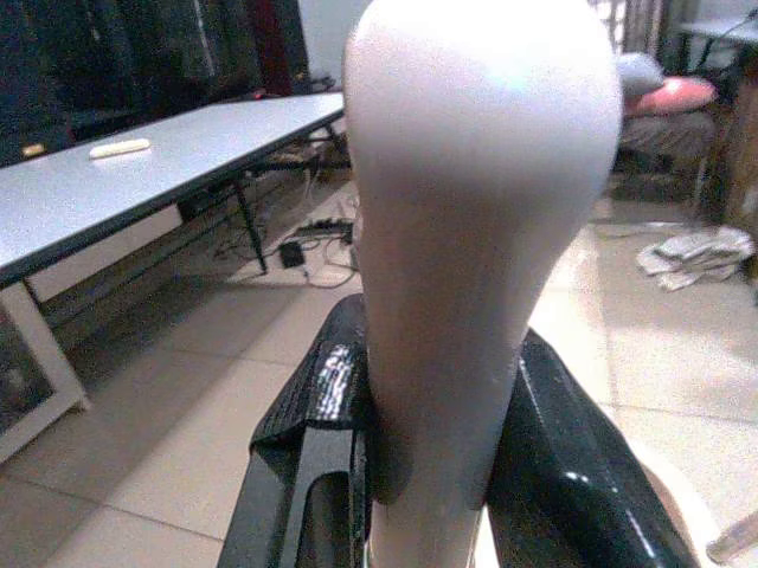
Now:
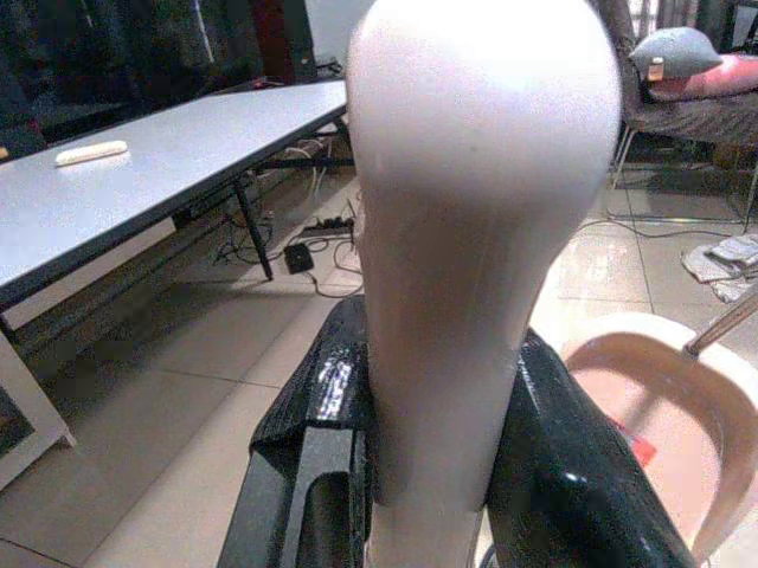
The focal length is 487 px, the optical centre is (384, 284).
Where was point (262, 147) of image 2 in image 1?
[262, 145]
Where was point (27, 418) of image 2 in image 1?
[49, 380]
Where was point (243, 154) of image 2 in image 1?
[245, 151]
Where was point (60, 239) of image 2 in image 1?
[109, 208]
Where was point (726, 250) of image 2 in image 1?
[669, 247]
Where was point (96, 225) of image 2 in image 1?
[135, 199]
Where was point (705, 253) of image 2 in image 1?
[652, 251]
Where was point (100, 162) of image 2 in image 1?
[125, 157]
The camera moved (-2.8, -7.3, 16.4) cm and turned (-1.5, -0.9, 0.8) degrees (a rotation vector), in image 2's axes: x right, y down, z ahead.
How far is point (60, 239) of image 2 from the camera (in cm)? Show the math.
Match in image 1: (109, 208)
Lens distortion: small
With the camera's turn undone = (109, 208) rotated by (1.5, 0.9, -0.8) degrees = (117, 199)
Parallax in x = 117 - 60 = 57 px
Pixels from centre = 117 - 384 = -267 px
Depth = (focal length · move right - pixels from centre · move ahead) / parallax = (487 · (-2.8) - (-267) · 16.4) / 57 = (-1363.6 - (-4378.8)) / 57 = 3015.2 / 57 = 52.9 cm
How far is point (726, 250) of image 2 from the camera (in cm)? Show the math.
Match in image 1: (669, 247)
Lens distortion: small
With the camera's turn undone = (669, 247) rotated by (1.5, 0.9, -0.8) degrees = (679, 230)
Parallax in x = 679 - 726 = -47 px
Pixels from centre = 679 - 384 = 295 px
Depth = (focal length · move right - pixels from centre · move ahead) / parallax = (487 · (-2.8) - 295 · 16.4) / (-47) = (-1363.6 - 4838) / (-47) = -6201.6 / (-47) = 131.9 cm
